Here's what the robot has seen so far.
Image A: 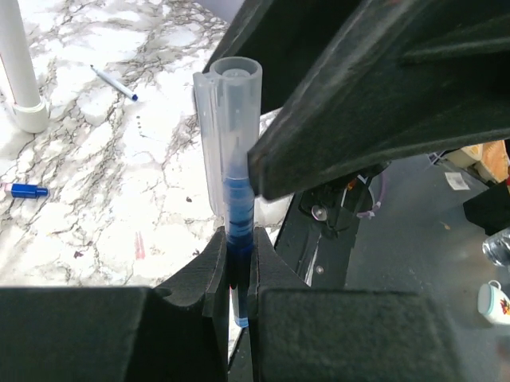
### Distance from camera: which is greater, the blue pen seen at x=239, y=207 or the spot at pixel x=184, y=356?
blue pen seen at x=239, y=207

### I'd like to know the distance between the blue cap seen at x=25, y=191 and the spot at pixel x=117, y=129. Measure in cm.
14.8

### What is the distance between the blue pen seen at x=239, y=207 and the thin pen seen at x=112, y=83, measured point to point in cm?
47.8

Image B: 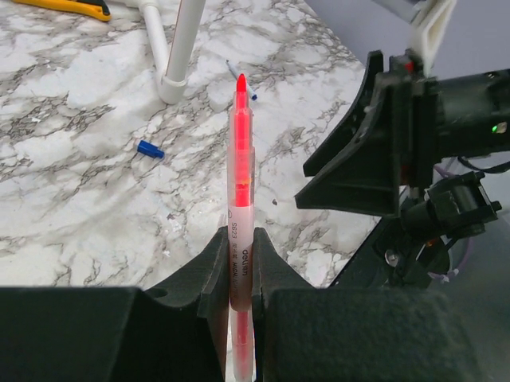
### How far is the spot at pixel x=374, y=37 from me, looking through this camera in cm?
70.7

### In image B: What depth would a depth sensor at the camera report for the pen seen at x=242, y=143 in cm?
10.9

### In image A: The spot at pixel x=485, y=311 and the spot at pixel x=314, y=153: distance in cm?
67.0

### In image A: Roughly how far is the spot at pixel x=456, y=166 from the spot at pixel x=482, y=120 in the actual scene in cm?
84.6

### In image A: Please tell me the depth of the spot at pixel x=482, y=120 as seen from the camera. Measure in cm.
7.9

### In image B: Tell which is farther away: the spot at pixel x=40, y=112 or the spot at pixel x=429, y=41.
spot at pixel x=40, y=112

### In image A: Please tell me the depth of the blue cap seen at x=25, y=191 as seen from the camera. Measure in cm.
34.9

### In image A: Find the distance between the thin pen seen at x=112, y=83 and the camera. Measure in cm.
48.3

